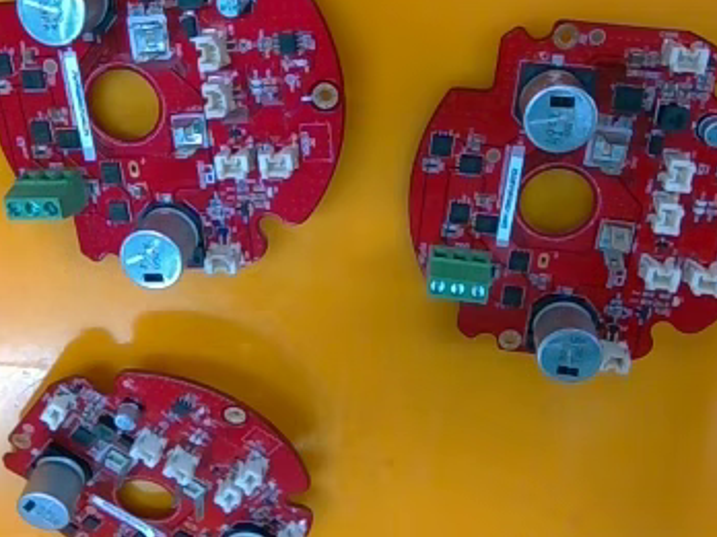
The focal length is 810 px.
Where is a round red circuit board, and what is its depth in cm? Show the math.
Location: (217, 466)
Opposite edges: (23, 420), (305, 532)
Apparent size = √((305 - 23)² + (532 - 420)²) = 303 px
Real size ≈ 9.2 cm
Depth = focal length · real size / apparent size = 810 · 9.2 / 303 = 24.6 cm
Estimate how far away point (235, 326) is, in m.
0.233
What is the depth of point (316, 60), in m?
0.186
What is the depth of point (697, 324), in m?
0.210
